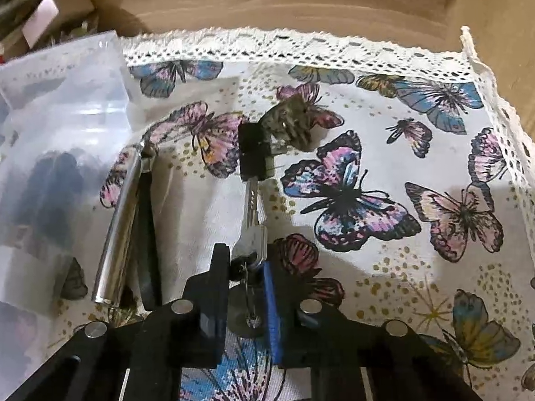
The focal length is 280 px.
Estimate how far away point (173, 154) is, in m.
0.178
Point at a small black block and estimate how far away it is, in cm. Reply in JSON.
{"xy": [251, 153], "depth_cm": 17.1}
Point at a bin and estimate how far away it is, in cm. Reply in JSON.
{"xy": [23, 167], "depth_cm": 18.7}
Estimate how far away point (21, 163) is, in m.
0.191
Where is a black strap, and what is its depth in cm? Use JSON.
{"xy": [147, 240], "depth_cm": 13.7}
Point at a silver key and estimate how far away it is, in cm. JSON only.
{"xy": [251, 221], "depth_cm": 13.1}
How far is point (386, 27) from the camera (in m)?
0.250
